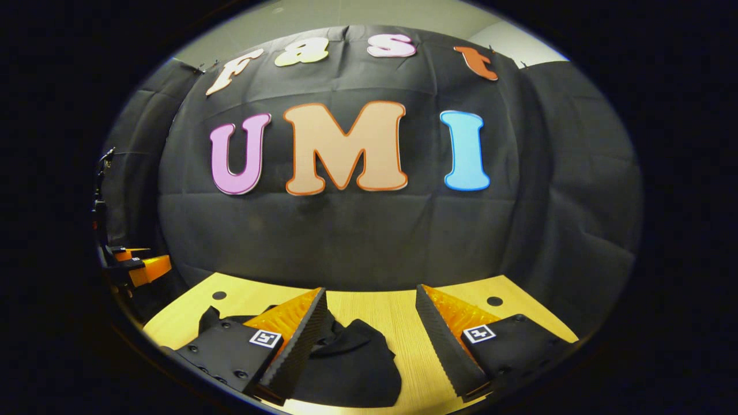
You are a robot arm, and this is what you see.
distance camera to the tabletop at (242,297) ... 51.2 cm
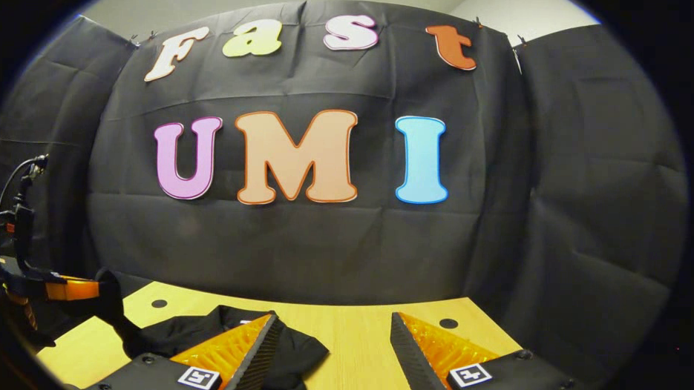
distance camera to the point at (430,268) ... 80.0 cm
